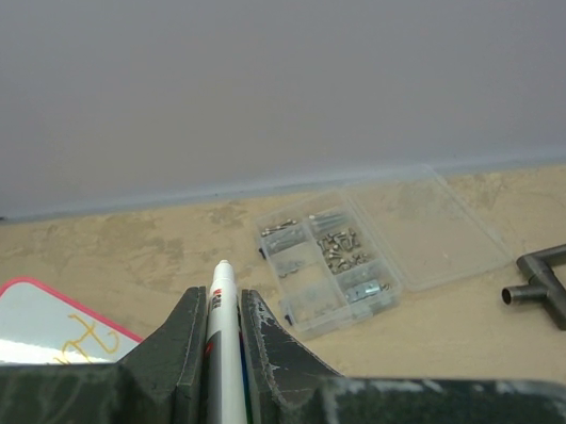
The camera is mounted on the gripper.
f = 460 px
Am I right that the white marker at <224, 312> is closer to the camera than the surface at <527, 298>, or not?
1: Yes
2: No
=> 1
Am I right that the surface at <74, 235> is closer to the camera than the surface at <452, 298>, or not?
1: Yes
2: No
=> 2
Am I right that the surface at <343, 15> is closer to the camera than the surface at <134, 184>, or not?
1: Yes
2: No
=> 1
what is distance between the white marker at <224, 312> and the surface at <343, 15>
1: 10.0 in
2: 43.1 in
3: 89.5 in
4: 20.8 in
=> 4
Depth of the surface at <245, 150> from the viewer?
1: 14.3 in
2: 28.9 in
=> 2
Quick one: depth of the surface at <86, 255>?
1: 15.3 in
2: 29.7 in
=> 2
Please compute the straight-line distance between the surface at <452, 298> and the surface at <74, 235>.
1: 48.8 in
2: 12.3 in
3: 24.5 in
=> 3
